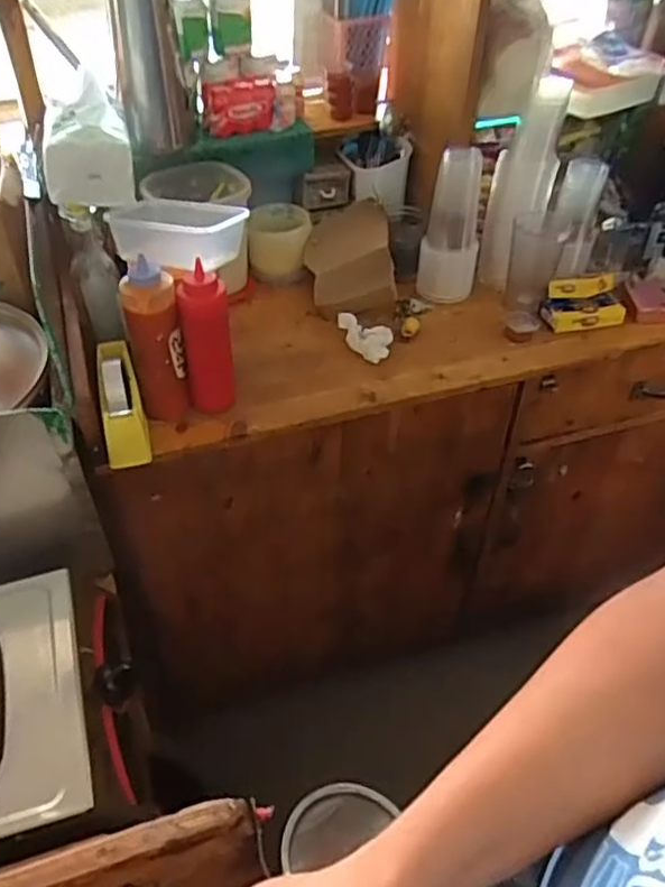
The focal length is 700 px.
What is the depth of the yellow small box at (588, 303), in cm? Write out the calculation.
Opposite edges: (539, 315), (622, 302)
Physical size ≈ 13.2 cm
Size in the image = √((622 − 539)² + (315 − 302)²) = 84 px
Depth = focal length × physical size / size in the image = 700 × 13.2 / 84 = 110.0 cm
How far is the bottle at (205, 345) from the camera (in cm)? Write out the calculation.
Opposite edges: (197, 257), (216, 414)
Physical size ≈ 21.7 cm
Size in the image = √((216 − 197)² + (414 − 257)²) = 158 px
Depth = focal length × physical size / size in the image = 700 × 21.7 / 158 = 96.1 cm
